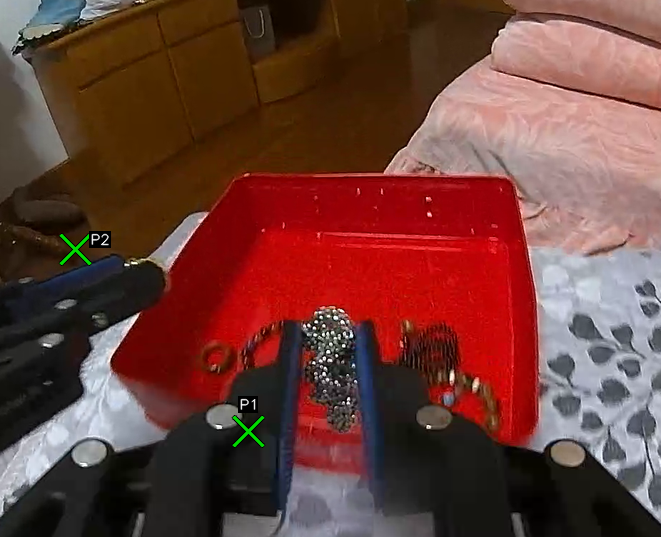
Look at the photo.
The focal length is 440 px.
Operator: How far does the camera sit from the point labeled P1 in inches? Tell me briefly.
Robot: It's roughly 3.2 inches from the lens.
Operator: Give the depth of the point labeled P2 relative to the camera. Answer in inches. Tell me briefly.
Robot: Maybe 53.5 inches.
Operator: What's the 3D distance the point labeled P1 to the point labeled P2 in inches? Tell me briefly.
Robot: roughly 61.2 inches
